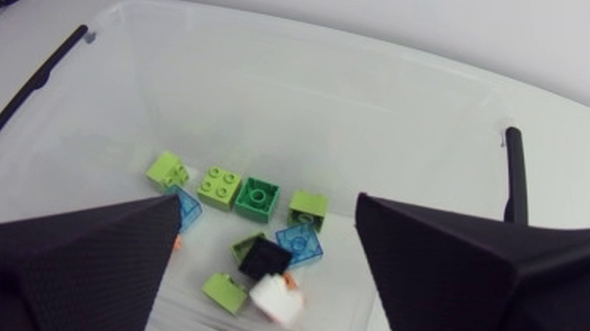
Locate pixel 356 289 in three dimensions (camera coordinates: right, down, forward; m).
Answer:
(0.055, 0.110, 0.298)

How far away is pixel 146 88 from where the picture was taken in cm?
27.1

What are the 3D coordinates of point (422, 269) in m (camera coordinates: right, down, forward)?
(0.029, 0.024, 0.075)

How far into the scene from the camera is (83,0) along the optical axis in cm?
52.6

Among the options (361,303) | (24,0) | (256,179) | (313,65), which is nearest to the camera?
(313,65)

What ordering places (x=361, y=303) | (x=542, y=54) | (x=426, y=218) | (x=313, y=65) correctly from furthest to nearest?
1. (x=542, y=54)
2. (x=361, y=303)
3. (x=313, y=65)
4. (x=426, y=218)

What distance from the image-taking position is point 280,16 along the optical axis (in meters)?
0.511

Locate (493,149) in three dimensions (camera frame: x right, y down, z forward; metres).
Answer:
(0.109, -0.005, 0.175)

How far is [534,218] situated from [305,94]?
0.991ft

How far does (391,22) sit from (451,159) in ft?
1.011

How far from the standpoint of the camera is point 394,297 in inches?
3.49

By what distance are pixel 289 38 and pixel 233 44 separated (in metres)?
0.040

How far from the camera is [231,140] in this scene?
0.295 m

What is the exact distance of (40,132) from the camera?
18.4cm

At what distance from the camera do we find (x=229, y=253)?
1.020 feet

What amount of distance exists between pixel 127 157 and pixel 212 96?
9.6 centimetres

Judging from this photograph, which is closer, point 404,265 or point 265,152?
point 404,265

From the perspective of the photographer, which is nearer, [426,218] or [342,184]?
[426,218]

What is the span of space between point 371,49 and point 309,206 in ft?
0.488

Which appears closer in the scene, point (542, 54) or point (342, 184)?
point (342, 184)

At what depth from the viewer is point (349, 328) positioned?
0.916ft

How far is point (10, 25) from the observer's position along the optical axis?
491 mm

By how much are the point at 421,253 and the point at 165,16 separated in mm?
220
